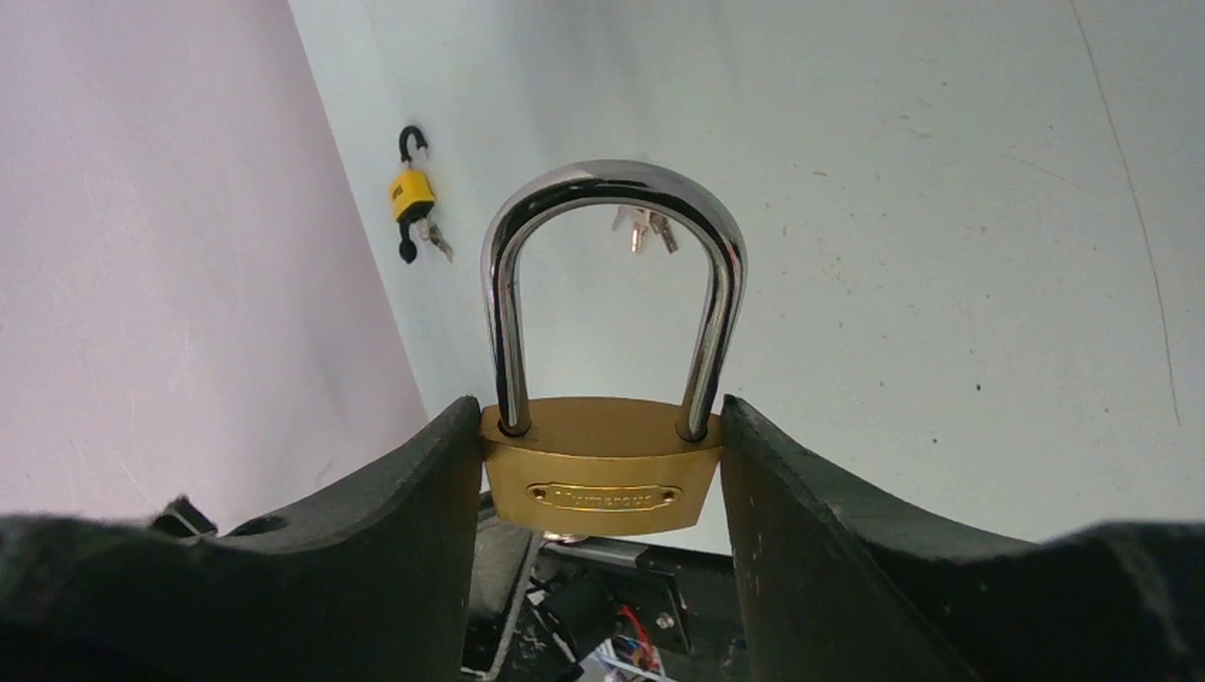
Prompt: Do you think the silver shackle at (591, 183) or the brass padlock at (600, 462) is closer to the camera?
Response: The silver shackle.

Prompt: Please work out how wide the brass padlock at (600, 462) is. In m, please.
Response: 0.050 metres.

